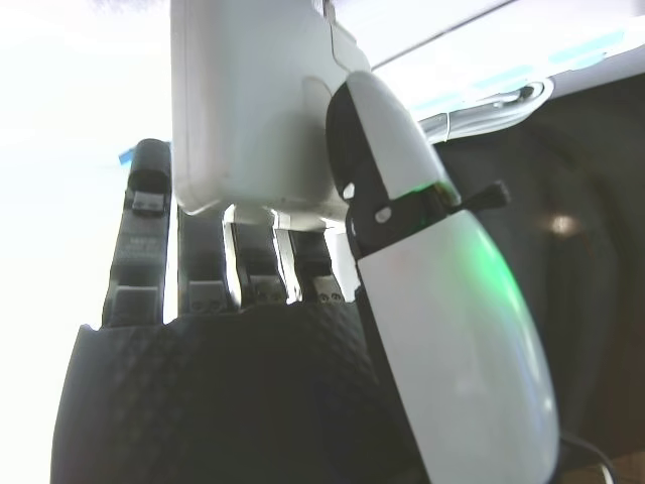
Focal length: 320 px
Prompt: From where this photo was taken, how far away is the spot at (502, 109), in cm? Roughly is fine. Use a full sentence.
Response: Along the camera's viewing axis, the spot at (502, 109) is 32cm out.

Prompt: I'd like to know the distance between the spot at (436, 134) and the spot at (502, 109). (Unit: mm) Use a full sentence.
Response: The distance separating the spot at (436, 134) and the spot at (502, 109) is roughly 71mm.

